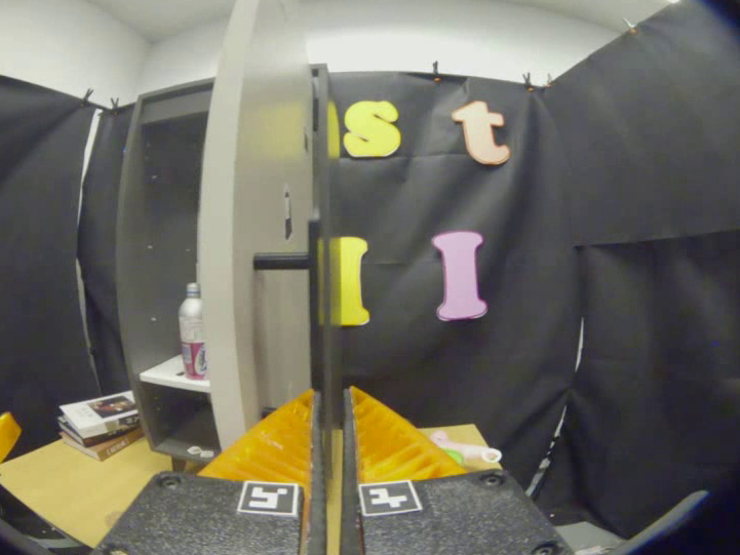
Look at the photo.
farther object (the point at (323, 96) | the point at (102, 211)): the point at (102, 211)
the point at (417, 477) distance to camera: 77 millimetres
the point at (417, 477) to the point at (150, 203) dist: 611 millimetres
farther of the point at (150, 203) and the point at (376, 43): the point at (376, 43)
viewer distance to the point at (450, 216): 977 millimetres
